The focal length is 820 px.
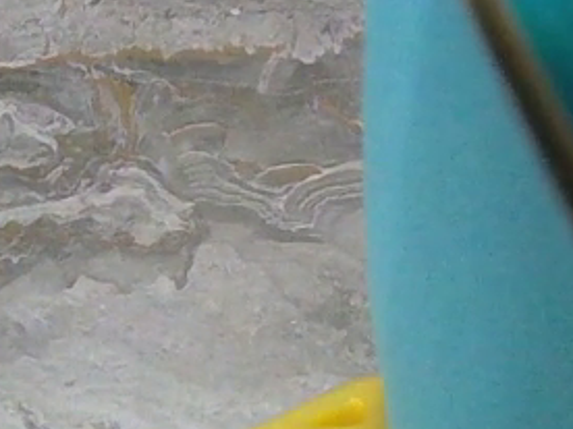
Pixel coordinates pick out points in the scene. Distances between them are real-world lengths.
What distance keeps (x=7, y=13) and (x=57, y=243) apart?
0.227 ft

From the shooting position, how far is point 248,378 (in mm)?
231

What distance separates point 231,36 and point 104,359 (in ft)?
0.32

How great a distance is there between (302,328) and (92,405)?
61 mm

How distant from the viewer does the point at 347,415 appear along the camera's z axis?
0.08 metres

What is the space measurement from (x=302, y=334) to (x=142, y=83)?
8.4cm

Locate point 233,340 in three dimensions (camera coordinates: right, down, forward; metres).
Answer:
(-0.014, 0.034, 0.232)

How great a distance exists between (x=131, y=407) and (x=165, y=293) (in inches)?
1.26

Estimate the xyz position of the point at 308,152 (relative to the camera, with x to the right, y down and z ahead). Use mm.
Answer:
(6, -18, 229)

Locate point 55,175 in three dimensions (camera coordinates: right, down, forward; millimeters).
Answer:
(-65, -12, 243)

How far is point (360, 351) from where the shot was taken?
0.23 m

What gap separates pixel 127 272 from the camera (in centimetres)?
23.8

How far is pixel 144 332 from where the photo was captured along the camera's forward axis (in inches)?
9.33

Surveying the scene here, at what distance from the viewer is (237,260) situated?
232 millimetres

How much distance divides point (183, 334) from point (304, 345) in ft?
0.11

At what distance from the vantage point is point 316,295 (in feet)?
0.75

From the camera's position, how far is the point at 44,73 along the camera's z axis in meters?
0.24

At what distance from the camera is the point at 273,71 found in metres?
0.23
